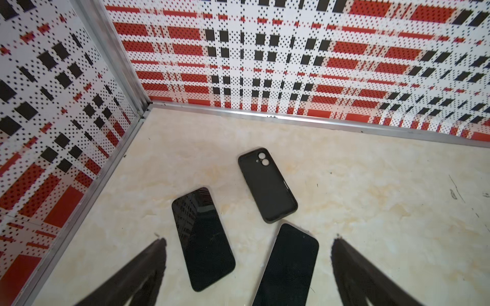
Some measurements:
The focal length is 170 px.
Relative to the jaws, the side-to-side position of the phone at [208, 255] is 6.4 centimetres left.
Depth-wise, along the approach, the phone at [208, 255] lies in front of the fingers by 12.1 centimetres.
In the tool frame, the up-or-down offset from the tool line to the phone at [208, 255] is 18.4 centimetres down.
